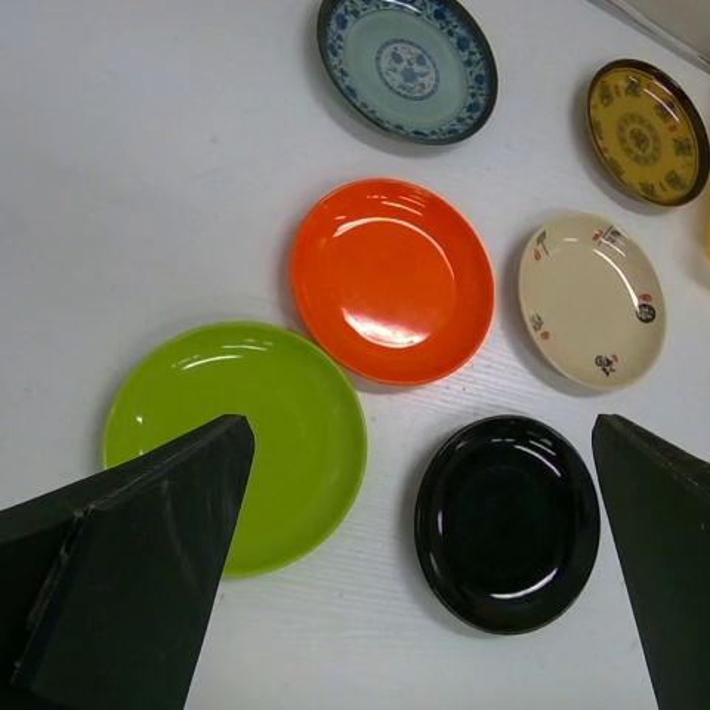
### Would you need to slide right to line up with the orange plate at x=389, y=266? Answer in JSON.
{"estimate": false}

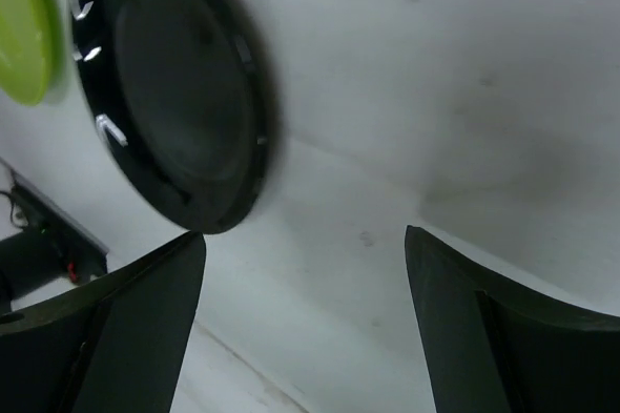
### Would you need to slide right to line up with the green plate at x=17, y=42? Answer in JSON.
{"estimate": false}

